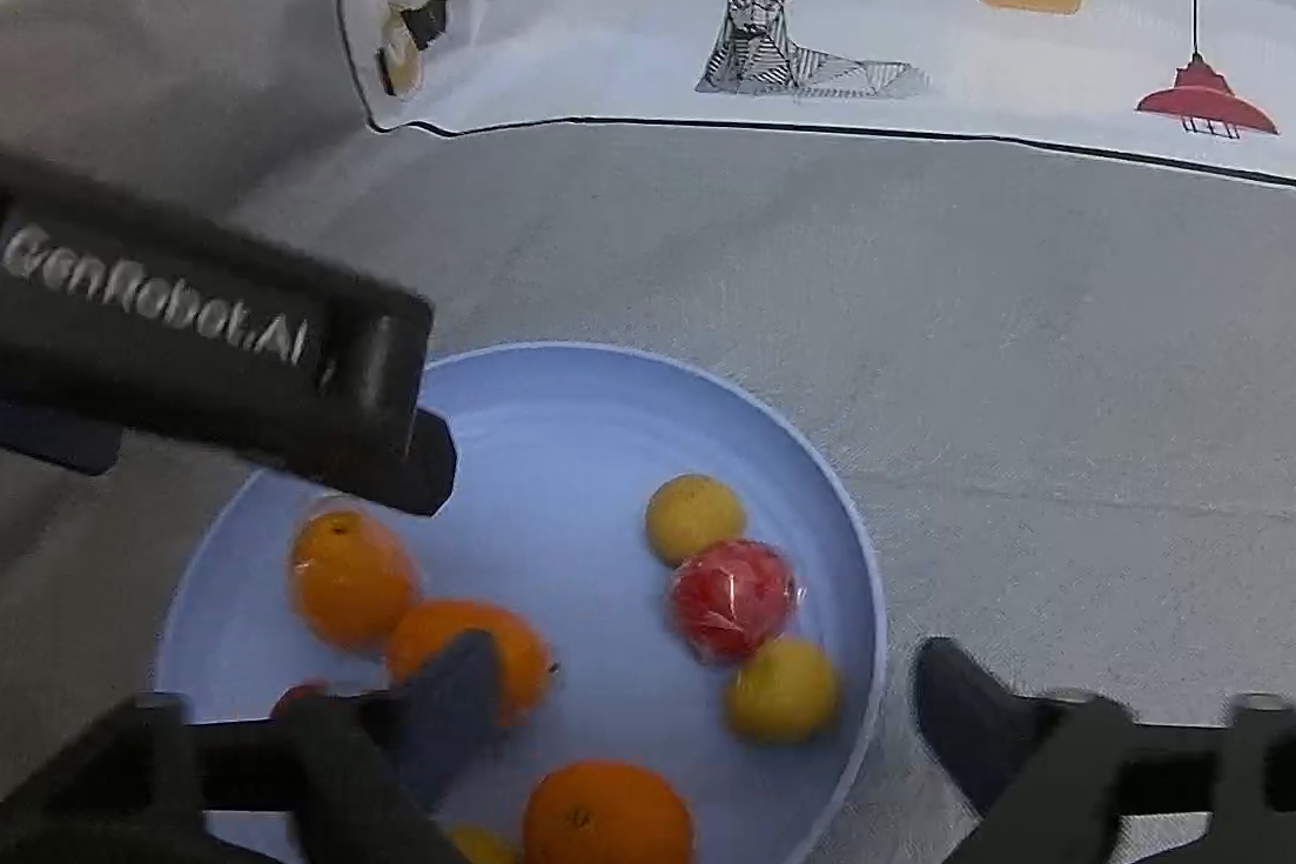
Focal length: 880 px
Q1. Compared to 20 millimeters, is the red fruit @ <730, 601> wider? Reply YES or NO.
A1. YES

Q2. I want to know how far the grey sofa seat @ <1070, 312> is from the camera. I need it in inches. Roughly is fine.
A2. 12

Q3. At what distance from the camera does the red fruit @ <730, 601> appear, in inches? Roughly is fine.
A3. 8

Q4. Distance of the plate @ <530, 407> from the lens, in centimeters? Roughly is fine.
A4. 27

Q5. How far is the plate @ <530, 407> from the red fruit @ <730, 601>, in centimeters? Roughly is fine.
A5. 10

